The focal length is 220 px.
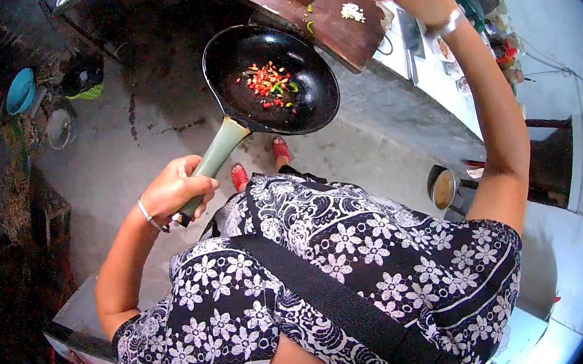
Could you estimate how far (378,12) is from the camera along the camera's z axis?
0.484m

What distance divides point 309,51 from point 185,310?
0.615 meters

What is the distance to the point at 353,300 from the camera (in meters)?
0.150

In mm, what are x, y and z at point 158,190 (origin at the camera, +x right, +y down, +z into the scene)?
(-160, 12, 233)

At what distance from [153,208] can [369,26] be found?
65.4 cm

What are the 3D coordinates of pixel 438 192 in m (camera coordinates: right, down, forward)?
(1.230, 0.105, 1.569)

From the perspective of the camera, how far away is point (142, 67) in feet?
3.442

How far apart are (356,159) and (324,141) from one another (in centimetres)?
27.2

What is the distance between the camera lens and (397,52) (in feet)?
1.824

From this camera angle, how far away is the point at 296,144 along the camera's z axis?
137.6 centimetres

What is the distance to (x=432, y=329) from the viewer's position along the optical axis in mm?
119

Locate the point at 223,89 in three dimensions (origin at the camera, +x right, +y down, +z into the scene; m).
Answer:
(-0.165, -0.221, 0.484)

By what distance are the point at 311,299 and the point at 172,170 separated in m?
0.223

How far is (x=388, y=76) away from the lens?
609 mm

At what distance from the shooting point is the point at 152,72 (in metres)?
1.055

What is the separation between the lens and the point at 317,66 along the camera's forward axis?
21.09 inches

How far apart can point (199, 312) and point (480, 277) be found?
254 mm

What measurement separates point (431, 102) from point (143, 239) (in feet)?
2.948
